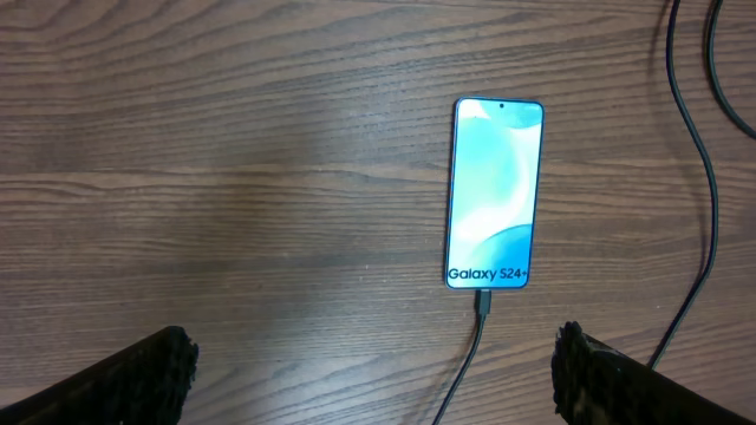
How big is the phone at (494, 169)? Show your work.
Real size ≈ 15.7 cm
Endpoints: (485, 288), (500, 99)
Size in pixels = sqrt((500 - 485)^2 + (288 - 99)^2) = 190 px
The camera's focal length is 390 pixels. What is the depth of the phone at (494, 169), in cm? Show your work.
Depth = focal length * real size / size in pixels = 390 * 15.7 / 190 = 32.2 cm
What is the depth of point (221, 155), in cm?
28.7
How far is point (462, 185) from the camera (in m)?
0.312
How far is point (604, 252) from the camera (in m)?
0.349
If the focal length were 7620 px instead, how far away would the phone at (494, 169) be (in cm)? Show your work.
Depth = focal length * real size / size in pixels = 7620 * 15.7 / 190 = 629.7 cm
